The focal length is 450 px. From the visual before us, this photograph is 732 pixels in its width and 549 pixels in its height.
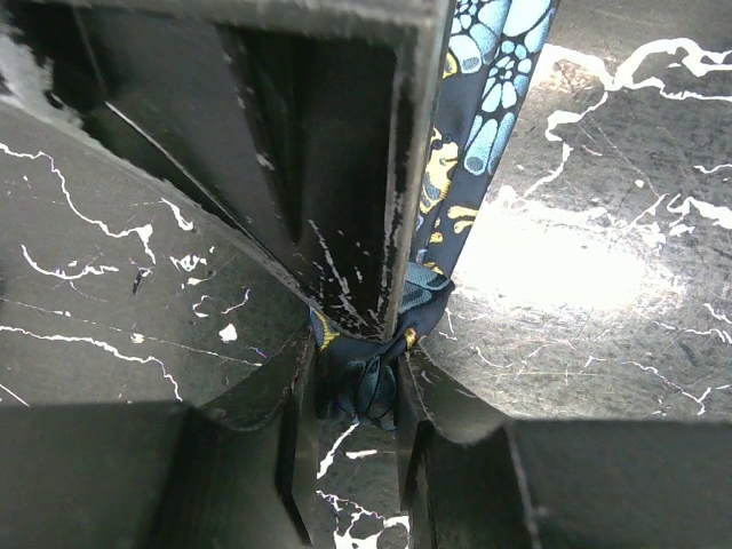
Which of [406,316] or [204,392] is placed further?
[204,392]

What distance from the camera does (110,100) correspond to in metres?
0.073

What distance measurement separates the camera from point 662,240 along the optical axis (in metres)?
0.149

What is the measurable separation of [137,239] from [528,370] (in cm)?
14.9

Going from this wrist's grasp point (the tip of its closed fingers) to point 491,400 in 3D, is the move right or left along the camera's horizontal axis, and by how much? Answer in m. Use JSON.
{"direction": "right", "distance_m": 0.045}

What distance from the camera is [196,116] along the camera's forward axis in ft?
0.232

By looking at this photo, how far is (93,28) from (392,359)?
0.088m

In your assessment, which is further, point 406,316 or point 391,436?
point 391,436

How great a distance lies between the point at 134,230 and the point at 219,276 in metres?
0.037

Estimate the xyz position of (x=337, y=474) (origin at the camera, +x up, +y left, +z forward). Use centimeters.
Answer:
(-7.1, 1.1, 16.1)

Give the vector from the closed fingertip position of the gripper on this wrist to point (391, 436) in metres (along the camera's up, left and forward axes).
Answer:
(-0.037, -0.010, 0.010)

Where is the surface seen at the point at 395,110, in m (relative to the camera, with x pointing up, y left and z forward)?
(0.022, -0.004, 0.058)

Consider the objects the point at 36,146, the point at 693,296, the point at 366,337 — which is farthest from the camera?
the point at 36,146

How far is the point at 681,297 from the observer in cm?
14.9

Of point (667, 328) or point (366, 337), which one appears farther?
point (667, 328)

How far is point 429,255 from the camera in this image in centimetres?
15.1

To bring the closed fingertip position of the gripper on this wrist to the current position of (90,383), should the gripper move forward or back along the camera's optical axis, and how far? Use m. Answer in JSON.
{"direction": "forward", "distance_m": 0.020}

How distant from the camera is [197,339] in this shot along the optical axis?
0.540 feet

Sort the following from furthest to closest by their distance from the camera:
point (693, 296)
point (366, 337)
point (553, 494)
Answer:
point (693, 296), point (366, 337), point (553, 494)

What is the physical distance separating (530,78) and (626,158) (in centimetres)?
4.2

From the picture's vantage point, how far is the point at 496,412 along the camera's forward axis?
80 mm

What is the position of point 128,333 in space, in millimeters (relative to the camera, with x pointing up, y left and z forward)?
(-21, 90, 167)

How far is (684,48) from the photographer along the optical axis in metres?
0.146

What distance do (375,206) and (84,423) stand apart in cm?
5.3

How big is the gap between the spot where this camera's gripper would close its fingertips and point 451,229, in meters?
0.047

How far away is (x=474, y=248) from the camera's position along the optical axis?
0.154 meters
